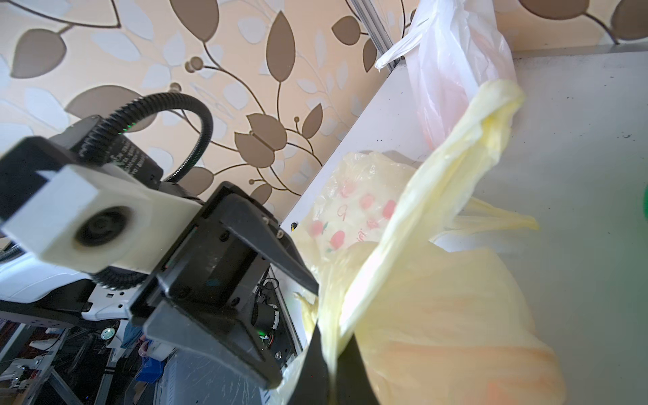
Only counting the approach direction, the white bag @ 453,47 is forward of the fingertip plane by 31.6 cm.
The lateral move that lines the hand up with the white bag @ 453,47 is 17.3 cm to the right.
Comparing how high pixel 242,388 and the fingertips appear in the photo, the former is lower.
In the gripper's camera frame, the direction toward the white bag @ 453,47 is up.
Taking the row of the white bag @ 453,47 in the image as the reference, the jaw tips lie below it.
